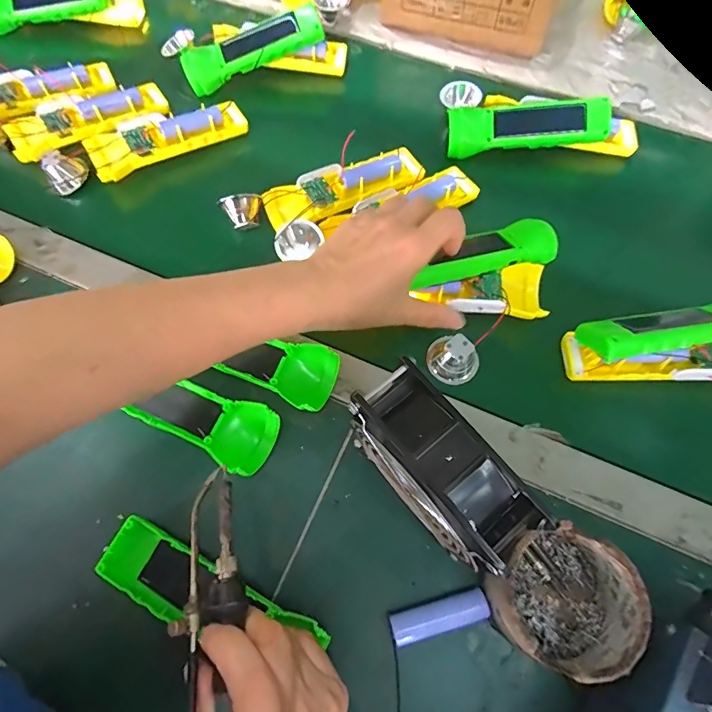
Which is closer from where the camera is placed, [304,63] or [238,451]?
[238,451]

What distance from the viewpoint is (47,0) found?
1.768ft

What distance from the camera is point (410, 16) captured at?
1.761ft

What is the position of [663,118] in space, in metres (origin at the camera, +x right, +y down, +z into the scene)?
(0.349, -0.269, 0.495)

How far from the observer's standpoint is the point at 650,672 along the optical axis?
0.804ft

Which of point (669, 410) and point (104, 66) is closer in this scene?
point (669, 410)

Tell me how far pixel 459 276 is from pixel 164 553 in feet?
1.04

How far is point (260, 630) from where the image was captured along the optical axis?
0.806ft

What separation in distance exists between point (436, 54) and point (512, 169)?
19.0 cm

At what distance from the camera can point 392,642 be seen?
0.29 meters

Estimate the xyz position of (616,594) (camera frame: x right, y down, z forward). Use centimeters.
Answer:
(16.8, 15.4, 28.1)

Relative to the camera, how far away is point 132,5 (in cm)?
56.4

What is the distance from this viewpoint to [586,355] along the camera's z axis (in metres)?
0.37

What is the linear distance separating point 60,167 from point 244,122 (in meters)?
0.19

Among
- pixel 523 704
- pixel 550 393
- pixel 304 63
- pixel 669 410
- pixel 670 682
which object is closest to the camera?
pixel 670 682

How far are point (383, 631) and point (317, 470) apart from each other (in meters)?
0.12

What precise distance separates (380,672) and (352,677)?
1.9 centimetres

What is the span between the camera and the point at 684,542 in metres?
0.31

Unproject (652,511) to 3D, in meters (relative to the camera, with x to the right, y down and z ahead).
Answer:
(0.221, 0.116, 0.324)

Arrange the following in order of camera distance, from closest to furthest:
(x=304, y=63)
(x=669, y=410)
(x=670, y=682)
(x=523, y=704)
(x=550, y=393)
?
(x=670, y=682), (x=523, y=704), (x=669, y=410), (x=550, y=393), (x=304, y=63)

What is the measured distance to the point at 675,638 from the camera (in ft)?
0.80

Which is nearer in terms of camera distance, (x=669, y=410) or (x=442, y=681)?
(x=442, y=681)

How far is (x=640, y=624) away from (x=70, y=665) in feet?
1.17
